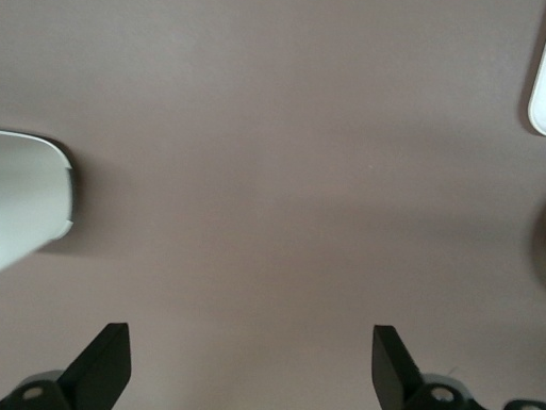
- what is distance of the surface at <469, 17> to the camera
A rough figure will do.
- 45 centimeters.
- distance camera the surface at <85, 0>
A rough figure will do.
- 47 centimeters.
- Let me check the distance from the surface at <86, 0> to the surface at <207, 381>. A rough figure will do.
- 53 centimeters.
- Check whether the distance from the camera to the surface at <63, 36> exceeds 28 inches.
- No.
